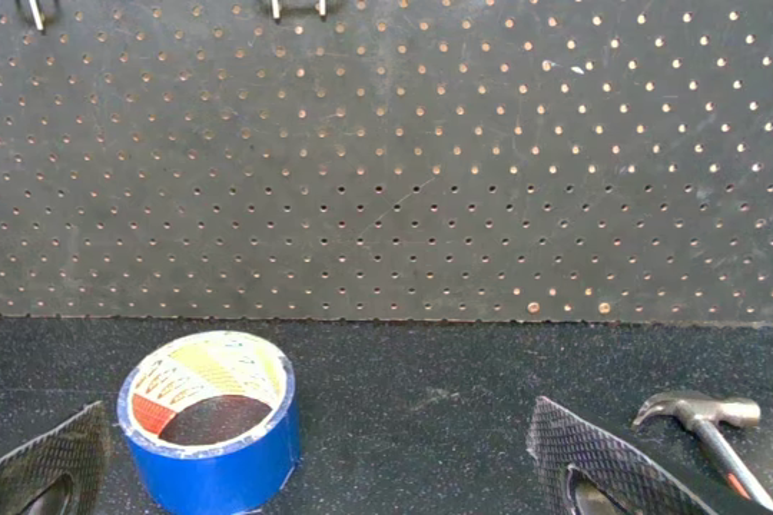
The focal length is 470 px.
### Where does the tape roll at pixel x=209, y=421 sit, left or right, with respect to the gripper?
I'd say left.

### need to line up on the hammer at pixel x=709, y=419, how much each way
(Unit: m)
Shift it 0.214m right and 0.126m down.

### Suppose you drive the end effector forward by 0.082m. Would you still come up short of the hammer at pixel x=709, y=419?
yes

